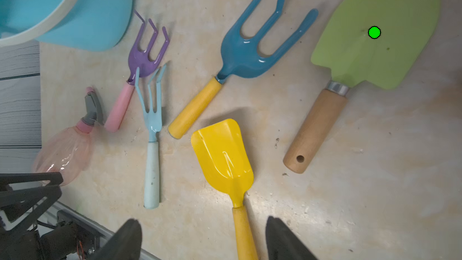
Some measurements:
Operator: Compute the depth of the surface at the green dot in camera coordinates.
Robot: 16.0 cm
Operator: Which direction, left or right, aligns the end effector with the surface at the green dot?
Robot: right
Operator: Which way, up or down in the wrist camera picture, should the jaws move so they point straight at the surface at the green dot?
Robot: up
